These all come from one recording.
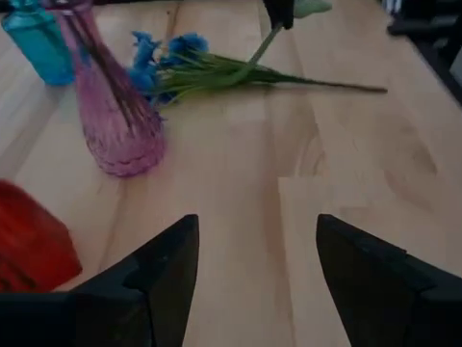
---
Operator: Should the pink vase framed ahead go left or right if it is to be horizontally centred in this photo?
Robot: right
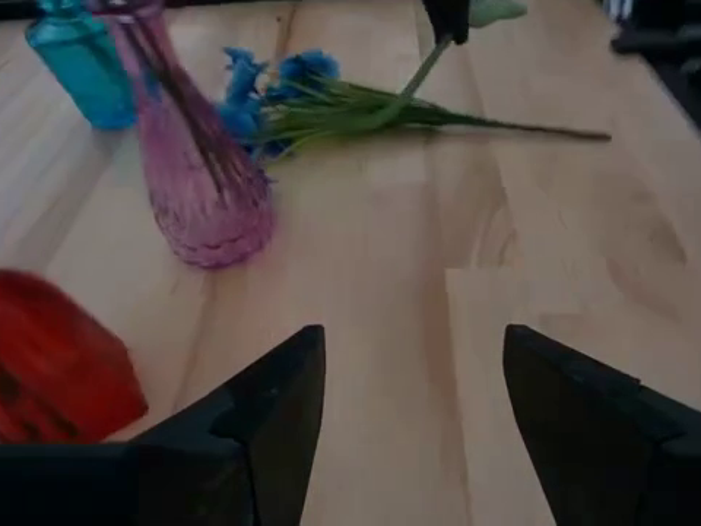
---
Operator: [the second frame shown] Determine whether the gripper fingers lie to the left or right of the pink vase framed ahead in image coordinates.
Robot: right
